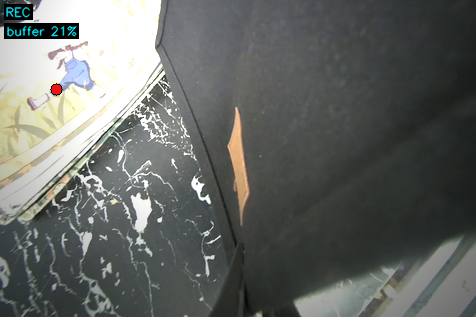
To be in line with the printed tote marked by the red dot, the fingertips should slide 11 inches to the left.
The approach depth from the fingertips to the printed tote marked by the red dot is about 8 inches.
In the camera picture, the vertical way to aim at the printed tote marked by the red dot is up.
